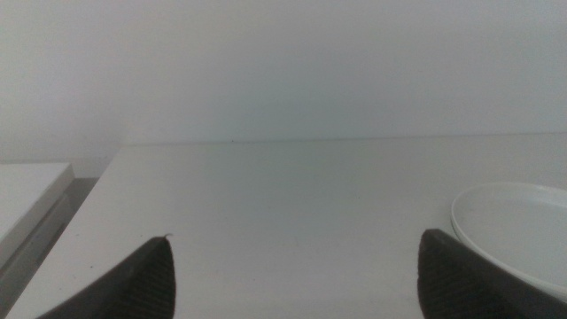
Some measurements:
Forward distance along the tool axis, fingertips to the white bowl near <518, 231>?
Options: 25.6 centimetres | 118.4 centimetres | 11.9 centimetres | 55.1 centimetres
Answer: 25.6 centimetres
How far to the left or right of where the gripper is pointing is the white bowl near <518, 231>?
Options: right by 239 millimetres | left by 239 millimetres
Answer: right by 239 millimetres
